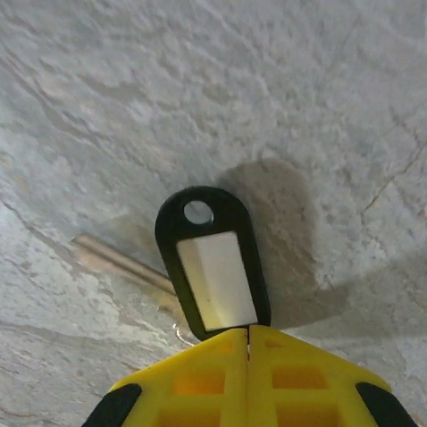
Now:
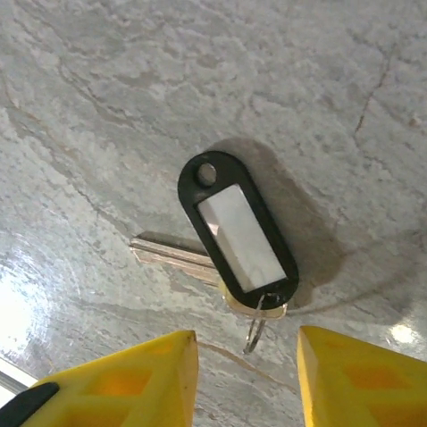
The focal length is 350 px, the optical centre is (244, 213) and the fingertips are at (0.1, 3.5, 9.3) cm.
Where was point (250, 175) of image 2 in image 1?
[251, 225]
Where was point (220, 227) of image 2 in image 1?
[200, 268]
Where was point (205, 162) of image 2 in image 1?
[201, 199]
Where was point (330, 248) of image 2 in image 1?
[305, 307]
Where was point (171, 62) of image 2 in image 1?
[166, 82]
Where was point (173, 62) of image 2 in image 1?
[170, 81]
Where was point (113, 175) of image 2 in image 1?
[60, 195]
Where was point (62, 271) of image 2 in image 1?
out of view
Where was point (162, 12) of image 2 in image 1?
[165, 13]
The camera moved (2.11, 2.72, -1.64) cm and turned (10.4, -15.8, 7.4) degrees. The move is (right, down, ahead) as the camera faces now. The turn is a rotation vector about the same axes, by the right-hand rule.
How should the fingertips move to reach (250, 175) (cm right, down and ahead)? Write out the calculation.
In image 1: (251, 225)
Lens distortion: small
Corrected for the turn = (251, 225) rotated by (-10.4, 15.8, -7.4) degrees = (358, 284)
Shift in y = 284 - 175 = 109 px
Pixels from centre = 284 - 213 = 71 px
Depth = (focal length * move down - pixels from centre * move ahead) / shift = (350 * 2.72 - 71 * (-1.64)) / 109 = (952 - (-116.44)) / 109 = 1068.44 / 109 = 9.8 cm
Right of the camera = (x - centre x) * depth / focal length = (250 - 244) * 9.8 / 350 = 0.2 cm
Down from the camera = (y - centre y) * depth / focal length = (175 - 213) * 9.8 / 350 = -1.1 cm
Offset = (right, down, depth) - fingertips = (0.2, -1.1, 9.8) - (0.1, 3.5, 9.3) = (0.1, -4.6, 0.5) cm
Would closing now pinch that exact spot? no
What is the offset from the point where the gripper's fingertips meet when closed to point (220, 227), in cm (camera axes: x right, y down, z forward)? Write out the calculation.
In image 1: (200, 268)
Lens distortion: small
Corrected for the turn = (200, 268) rotated by (-10.4, 15.8, -7.4) degrees = (310, 336)
Shift in y = 336 - 227 = 109 px
Pixels from centre = 336 - 213 = 123 px
Depth = (focal length * move down - pixels from centre * move ahead) / shift = (350 * 2.72 - 123 * (-1.64)) / 109 = (952 - (-201.72)) / 109 = 1153.72 / 109 = 10.6 cm
Right of the camera = (x - centre x) * depth / focal length = (220 - 244) * 10.6 / 350 = -0.7 cm
Down from the camera = (y - centre y) * depth / focal length = (227 - 213) * 10.6 / 350 = 0.4 cm
Offset = (right, down, depth) - fingertips = (-0.7, 0.4, 10.6) - (0.1, 3.5, 9.3) = (-0.8, -3.1, 1.3) cm
Would closing now pinch that exact spot? no
